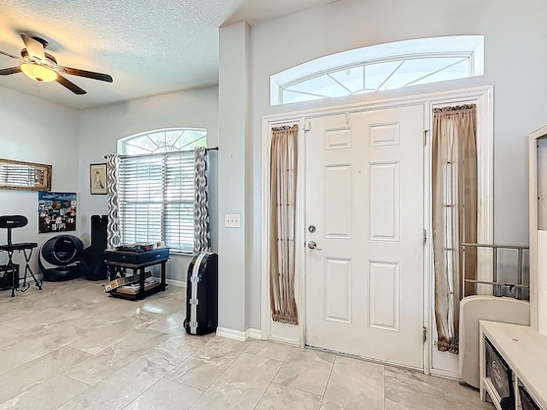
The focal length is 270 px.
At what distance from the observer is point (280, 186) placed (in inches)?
101

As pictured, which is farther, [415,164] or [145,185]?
[145,185]

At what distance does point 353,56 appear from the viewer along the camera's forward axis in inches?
95.0

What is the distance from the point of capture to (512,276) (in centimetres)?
189

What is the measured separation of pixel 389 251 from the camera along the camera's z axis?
7.24 feet

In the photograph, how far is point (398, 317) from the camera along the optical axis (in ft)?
7.12

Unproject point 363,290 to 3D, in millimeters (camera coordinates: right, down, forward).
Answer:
(784, 738, 2286)

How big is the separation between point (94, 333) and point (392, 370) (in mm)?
2852

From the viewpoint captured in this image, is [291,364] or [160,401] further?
[291,364]

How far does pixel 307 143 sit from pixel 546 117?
1703 millimetres

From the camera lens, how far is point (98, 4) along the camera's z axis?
246cm

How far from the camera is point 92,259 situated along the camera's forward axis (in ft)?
16.2

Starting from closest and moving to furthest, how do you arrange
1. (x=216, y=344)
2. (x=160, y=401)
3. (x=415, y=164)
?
1. (x=160, y=401)
2. (x=415, y=164)
3. (x=216, y=344)

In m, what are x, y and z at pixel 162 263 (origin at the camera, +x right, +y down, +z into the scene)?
(-1.75, 0.94, 4.30)

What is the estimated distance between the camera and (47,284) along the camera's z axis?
15.0ft

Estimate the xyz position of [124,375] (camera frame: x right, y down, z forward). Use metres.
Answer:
(-1.14, 1.30, 2.08)

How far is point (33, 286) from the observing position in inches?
175

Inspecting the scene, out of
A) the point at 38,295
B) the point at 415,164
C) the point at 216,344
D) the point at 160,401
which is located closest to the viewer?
the point at 160,401

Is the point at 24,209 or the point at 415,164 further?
the point at 24,209

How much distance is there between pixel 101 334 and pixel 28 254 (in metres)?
3.13

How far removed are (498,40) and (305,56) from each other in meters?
1.47

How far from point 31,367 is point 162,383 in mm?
1152

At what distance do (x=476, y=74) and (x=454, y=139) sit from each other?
21.6 inches
